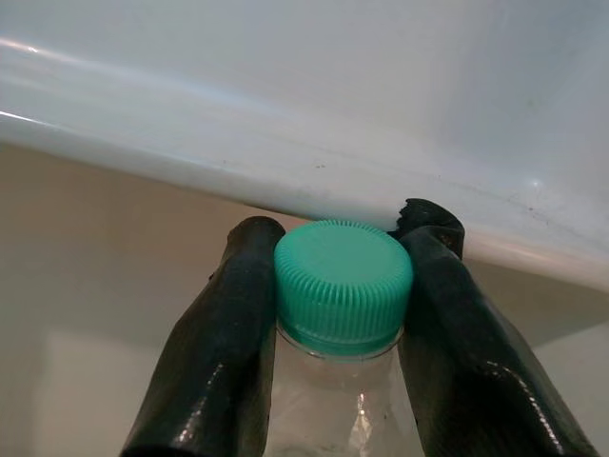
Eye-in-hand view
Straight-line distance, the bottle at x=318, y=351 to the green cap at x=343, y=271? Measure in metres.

about 0.016 m

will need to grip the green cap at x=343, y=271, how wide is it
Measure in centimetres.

about 2.6 cm

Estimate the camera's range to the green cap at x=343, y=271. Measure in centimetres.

about 7.7 cm

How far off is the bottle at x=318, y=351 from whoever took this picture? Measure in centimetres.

about 7.6 cm

